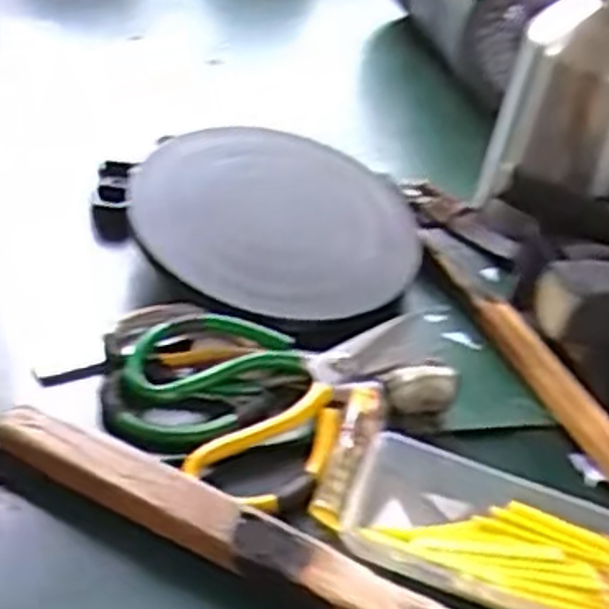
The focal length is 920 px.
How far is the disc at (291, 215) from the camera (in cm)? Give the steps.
Edges: (132, 175), (415, 277)
True span ≈ 20.5 cm
Span in pixels = √((415 − 132)² + (277 − 175)²) = 301 px
Depth = focal length × true span / span in pixels = 920 × 20.5 / 301 = 62.7 cm
